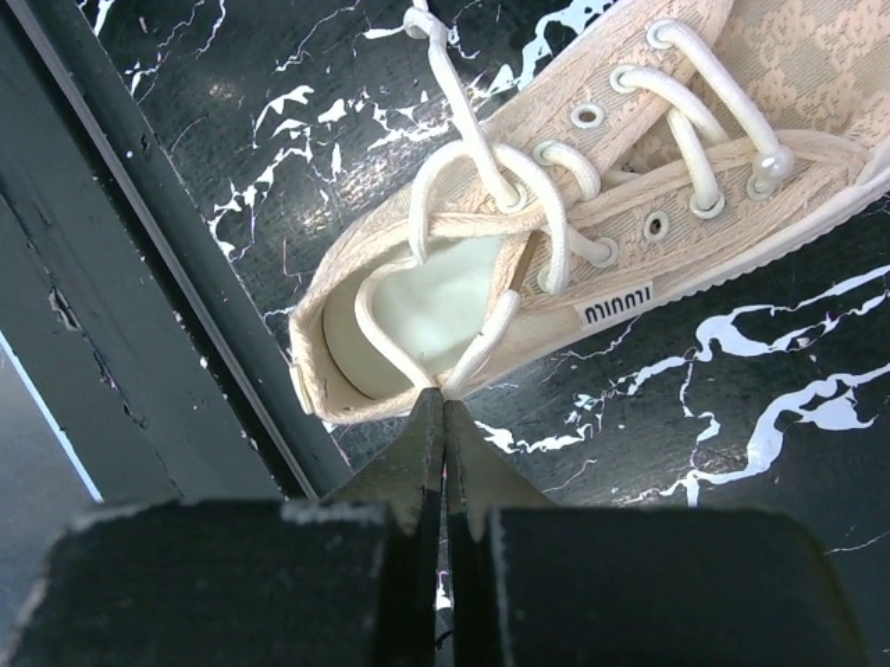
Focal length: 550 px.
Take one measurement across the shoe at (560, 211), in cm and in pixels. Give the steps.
True size ≈ 14.5 cm
Endpoints: (374, 211), (857, 211)
Size in the image = 857 − 374 = 483 px
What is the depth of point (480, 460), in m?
0.097
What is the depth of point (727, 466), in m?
0.218
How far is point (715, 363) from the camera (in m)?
0.211
